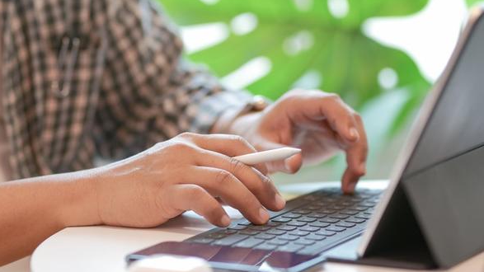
Quick one: the green monstera leaf at (x=304, y=9) or the smartphone, which is farther out from the camera?
Answer:
green monstera leaf
Quick one: the black keyboard or the surface at (x=317, y=147), which is farther out from the camera?
Answer:
surface at (x=317, y=147)
Quick one: the surface at (x=265, y=49) or the surface at (x=201, y=207), which is farther out from the camera?
Answer:
surface at (x=265, y=49)
Is it more than 690 mm from the camera to the surface at (x=476, y=171)?
Answer:
Yep
